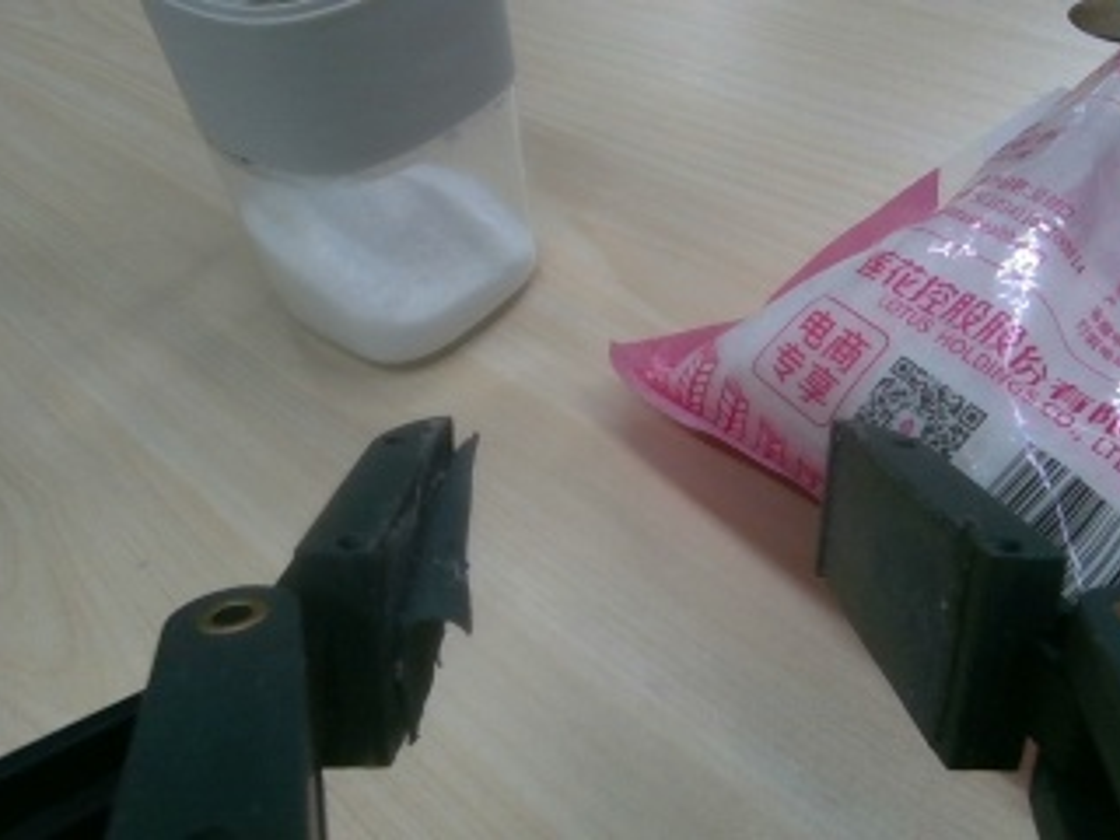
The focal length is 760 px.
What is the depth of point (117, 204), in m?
0.298
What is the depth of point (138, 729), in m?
0.053
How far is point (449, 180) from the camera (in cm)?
19.4
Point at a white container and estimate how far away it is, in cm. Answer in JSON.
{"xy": [344, 92], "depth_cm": 16.0}
